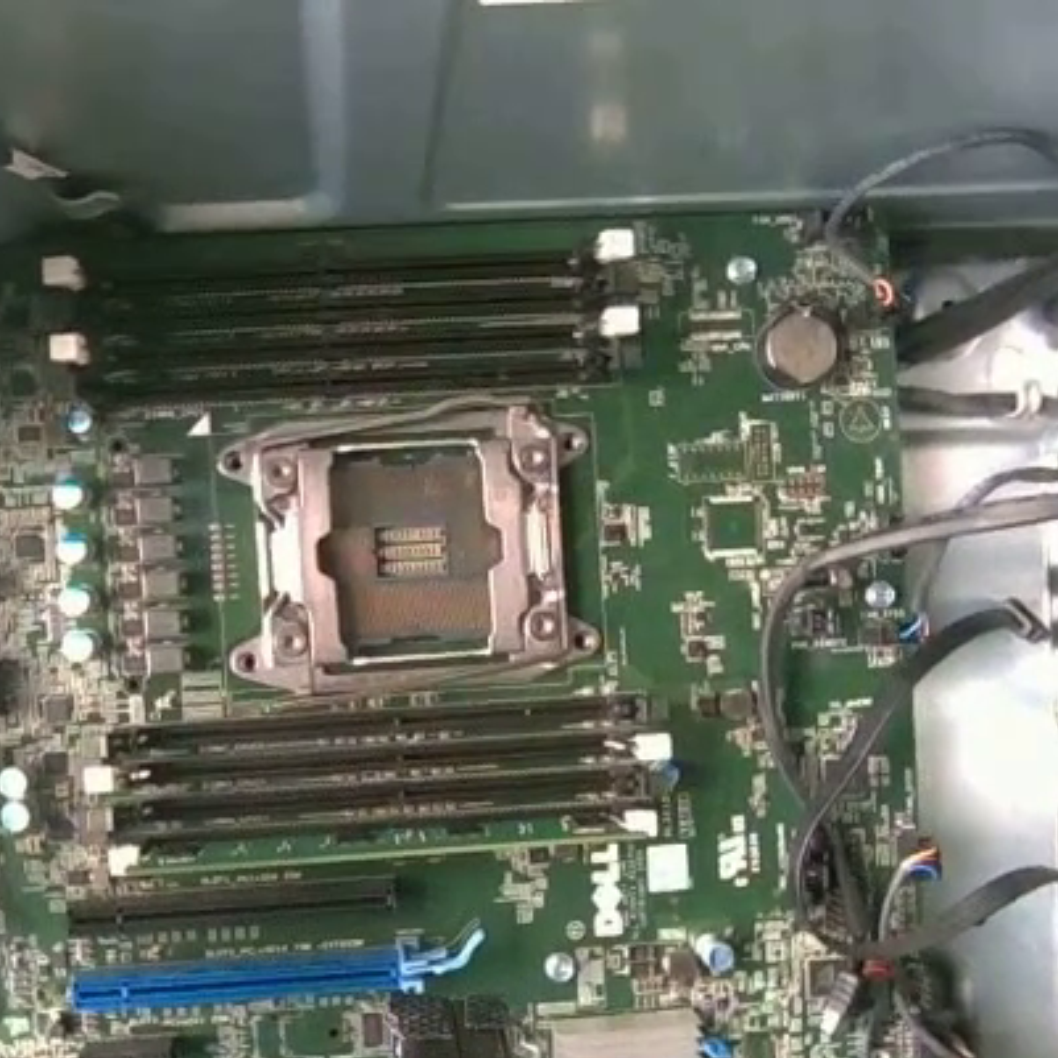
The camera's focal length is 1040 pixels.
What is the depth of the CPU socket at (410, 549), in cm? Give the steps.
Real size: about 8.3 cm
Edges: (260, 559), (561, 540)
Size in the image = sqrt((561 - 260)^2 + (559 - 540)^2) = 302 px
Depth = focal length * real size / size in the image = 1040 * 8.3 / 302 = 28.6 cm
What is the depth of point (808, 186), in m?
0.284
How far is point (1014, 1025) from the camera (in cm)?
31.6
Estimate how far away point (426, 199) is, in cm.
27.7
